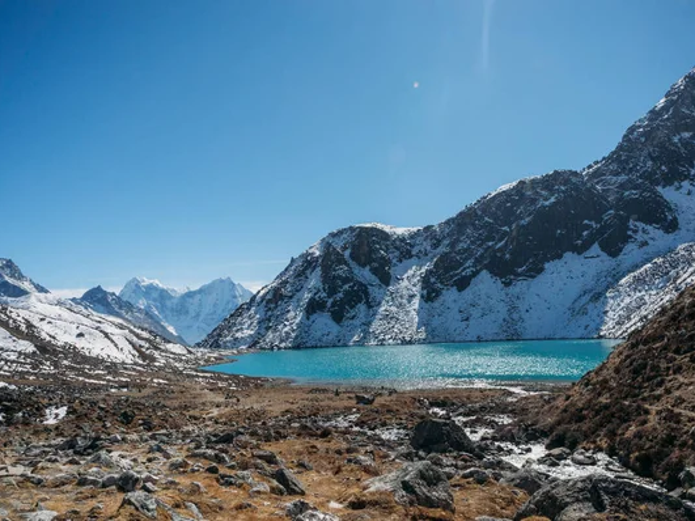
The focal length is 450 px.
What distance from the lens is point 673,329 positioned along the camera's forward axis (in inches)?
1242

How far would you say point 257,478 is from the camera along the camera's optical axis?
17822 millimetres

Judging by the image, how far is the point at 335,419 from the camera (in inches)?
1782

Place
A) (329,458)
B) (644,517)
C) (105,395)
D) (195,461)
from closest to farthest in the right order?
(644,517)
(195,461)
(329,458)
(105,395)

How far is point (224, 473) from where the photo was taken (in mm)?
17890

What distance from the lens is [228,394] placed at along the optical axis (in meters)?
68.4

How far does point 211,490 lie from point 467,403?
43433 mm

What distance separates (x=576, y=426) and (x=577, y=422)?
754mm

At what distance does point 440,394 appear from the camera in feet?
212

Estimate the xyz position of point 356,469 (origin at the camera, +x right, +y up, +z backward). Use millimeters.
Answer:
(454, -10012, -21649)

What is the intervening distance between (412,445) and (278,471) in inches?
497

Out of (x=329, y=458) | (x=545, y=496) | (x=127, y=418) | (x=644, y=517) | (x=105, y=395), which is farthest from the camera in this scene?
(x=105, y=395)

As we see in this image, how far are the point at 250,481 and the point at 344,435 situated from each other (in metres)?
18.6

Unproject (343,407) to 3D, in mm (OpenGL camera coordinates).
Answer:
(-423, -17206, -52777)

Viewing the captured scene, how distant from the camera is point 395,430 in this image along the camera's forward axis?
126 feet

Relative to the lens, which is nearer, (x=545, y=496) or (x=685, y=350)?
(x=545, y=496)

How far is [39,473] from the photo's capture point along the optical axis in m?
15.8

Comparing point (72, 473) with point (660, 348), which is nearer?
point (72, 473)

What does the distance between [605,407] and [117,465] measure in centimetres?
2867

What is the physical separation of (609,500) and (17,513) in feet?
50.6

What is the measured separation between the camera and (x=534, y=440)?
32005mm

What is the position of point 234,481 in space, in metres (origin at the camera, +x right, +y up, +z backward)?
(-4.14, -8.13, -16.78)

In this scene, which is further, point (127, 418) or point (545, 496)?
point (127, 418)
